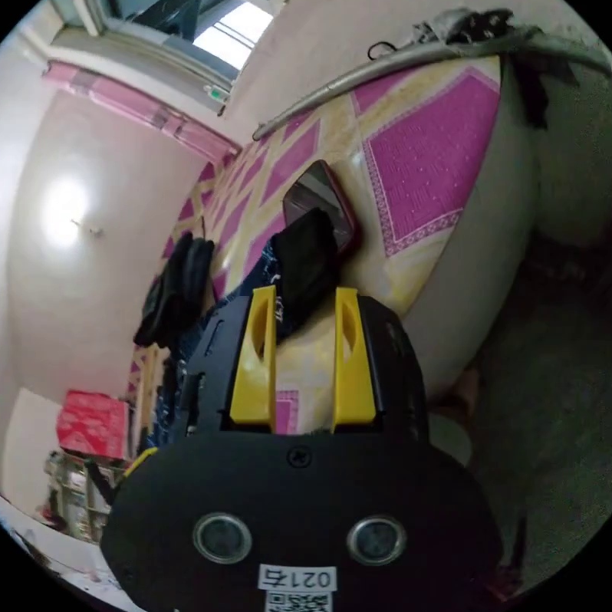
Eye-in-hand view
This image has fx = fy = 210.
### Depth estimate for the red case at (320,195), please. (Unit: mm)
210

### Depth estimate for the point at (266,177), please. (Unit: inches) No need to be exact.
18

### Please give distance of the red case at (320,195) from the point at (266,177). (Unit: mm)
333

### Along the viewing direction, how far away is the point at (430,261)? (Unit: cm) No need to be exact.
12

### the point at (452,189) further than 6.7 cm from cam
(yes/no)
Yes.

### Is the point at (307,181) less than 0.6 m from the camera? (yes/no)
Yes.

